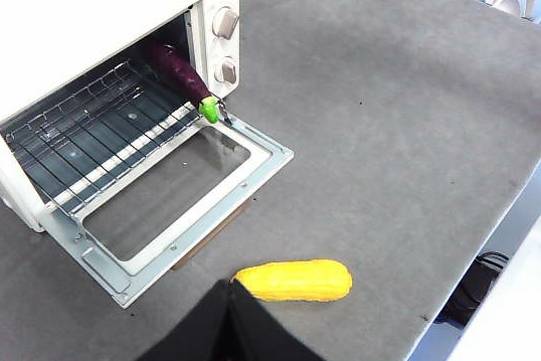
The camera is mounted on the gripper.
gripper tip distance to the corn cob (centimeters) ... 38.3
